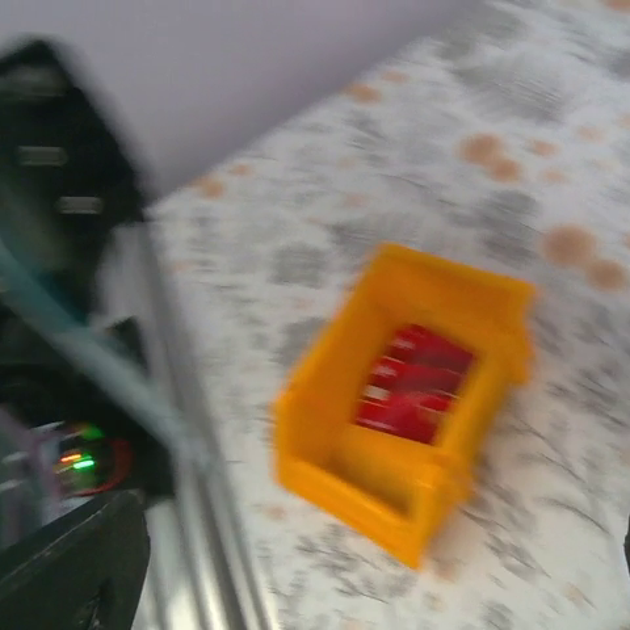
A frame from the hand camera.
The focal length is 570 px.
The separation between the fingertips and the small orange bin @ (387, 479) measures 29.7 centimeters.
